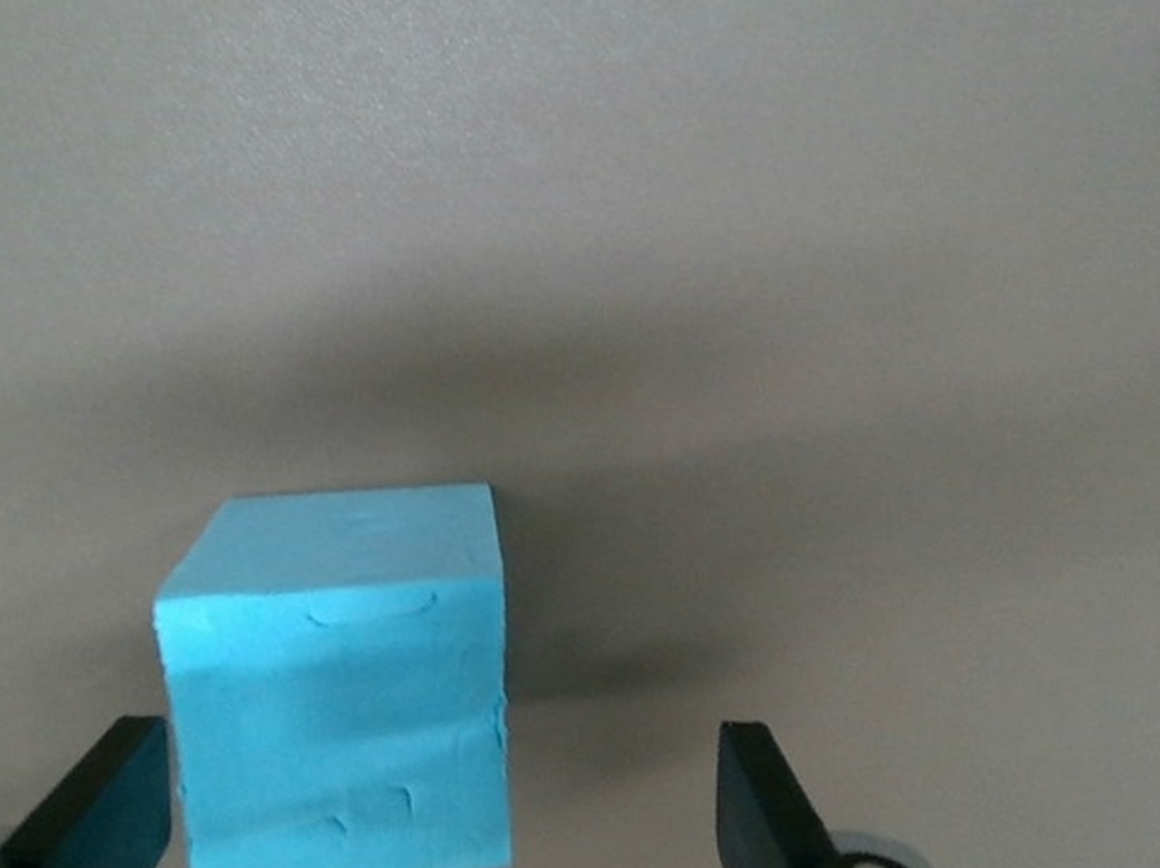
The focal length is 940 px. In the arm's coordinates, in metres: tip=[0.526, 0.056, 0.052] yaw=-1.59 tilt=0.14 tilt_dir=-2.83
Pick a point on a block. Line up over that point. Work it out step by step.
Block: pixel (342, 681)
Going straight down, the gripper lands at: (447, 729)
Error right in the image ≈ -0.018 m
Error up in the image ≈ 0.010 m
Image right, in the arm's axes = (cos(yaw), sin(yaw)) = (cos(-1.59), sin(-1.59)) = (-0.019, -1.000)
Image up, in the arm's axes = (-sin(yaw), cos(yaw)) = (1.000, -0.019)
Move = error right × image right + error up × image up = -0.018 × (-0.019, -1.000) + 0.010 × (1.000, -0.019) = (0.010, 0.018) m
Target = tip + move = (0.526, 0.056) + (0.010, 0.018) = (0.536, 0.074) m
Length of the move = √(0.010² + 0.018²) = 0.021 m
Lined up before moving (within 0.02 m)? 0.021 ≥ 0.02, so no
